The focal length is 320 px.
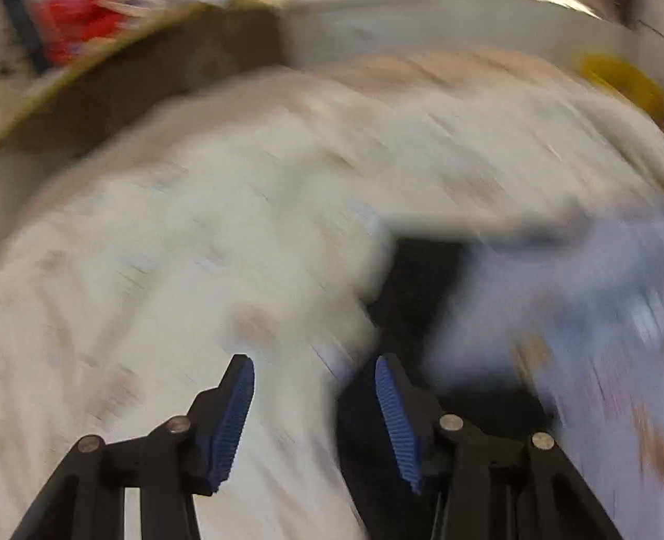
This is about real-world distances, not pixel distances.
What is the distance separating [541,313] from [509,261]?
2.33 inches

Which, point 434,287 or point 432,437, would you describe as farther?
point 434,287

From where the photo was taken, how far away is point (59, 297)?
1.076 ft

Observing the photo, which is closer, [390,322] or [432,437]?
[432,437]

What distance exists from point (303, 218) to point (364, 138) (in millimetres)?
134

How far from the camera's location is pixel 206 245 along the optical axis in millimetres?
328

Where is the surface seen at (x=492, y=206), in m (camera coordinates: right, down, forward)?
(0.170, -0.067, 0.305)

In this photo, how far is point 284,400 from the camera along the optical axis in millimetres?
241

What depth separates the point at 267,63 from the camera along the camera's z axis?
842 millimetres

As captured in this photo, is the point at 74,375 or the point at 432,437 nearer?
the point at 432,437

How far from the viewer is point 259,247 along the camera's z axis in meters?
0.316

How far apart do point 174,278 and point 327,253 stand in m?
0.167

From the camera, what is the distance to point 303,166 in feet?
1.156

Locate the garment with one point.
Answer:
(599, 306)

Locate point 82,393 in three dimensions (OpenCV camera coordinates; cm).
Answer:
(-27.4, 13.8, 25.7)

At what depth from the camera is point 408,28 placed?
0.811 meters

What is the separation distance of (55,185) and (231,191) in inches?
22.41

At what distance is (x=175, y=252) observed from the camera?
33.1cm
